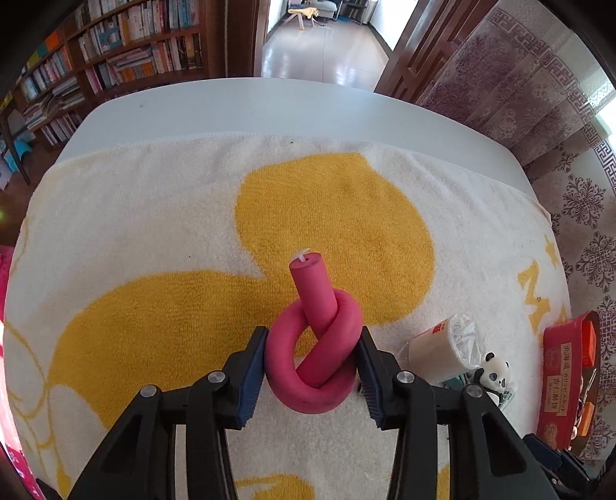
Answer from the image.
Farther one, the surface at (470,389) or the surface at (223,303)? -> It would be the surface at (223,303).
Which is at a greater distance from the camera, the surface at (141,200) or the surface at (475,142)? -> The surface at (475,142) sits farther back.
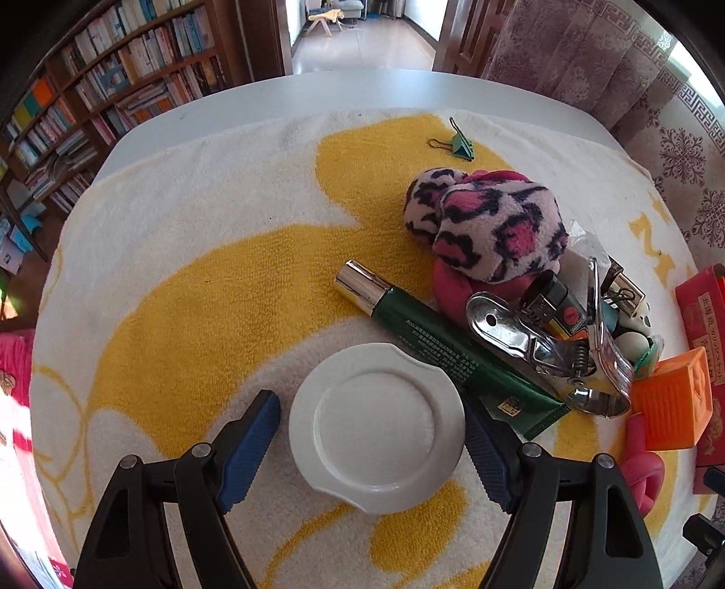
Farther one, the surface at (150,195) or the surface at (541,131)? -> It would be the surface at (541,131).
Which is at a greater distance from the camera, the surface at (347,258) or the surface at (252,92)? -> The surface at (252,92) sits farther back.
